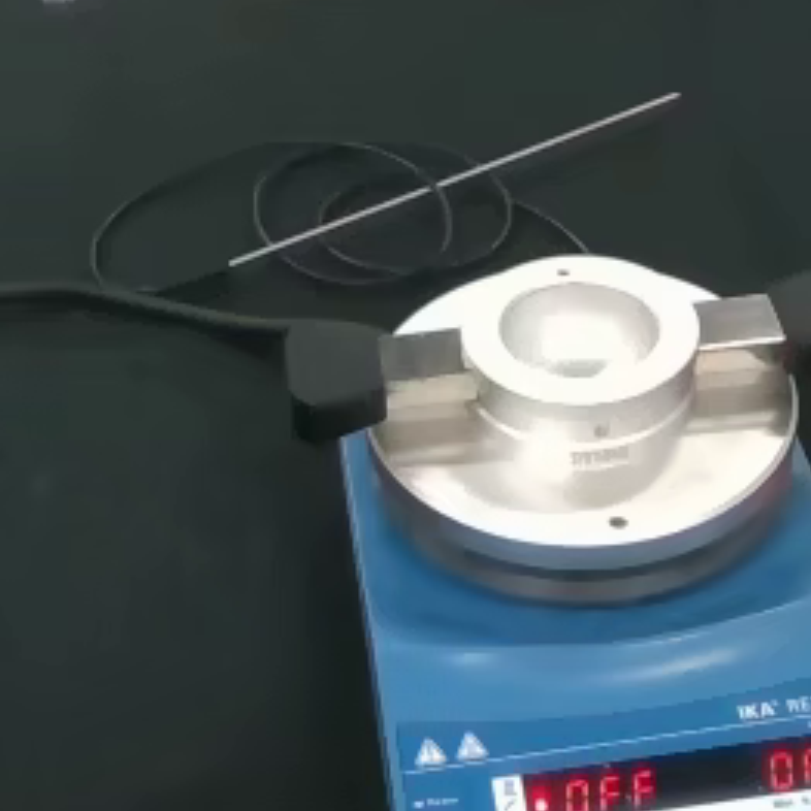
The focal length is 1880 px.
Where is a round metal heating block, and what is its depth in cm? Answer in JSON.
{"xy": [583, 438], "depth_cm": 58.4}
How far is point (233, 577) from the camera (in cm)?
68.6
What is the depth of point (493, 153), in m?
0.897
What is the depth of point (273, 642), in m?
0.663
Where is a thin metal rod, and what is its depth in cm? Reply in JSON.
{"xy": [660, 103], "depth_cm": 92.8}
